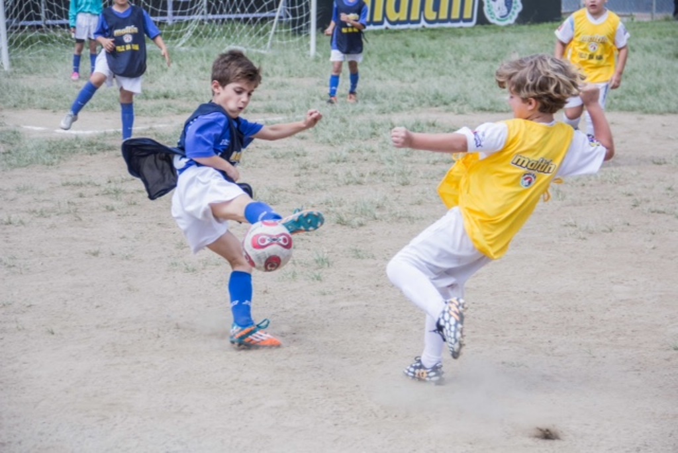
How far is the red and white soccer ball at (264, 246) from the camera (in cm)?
849.2
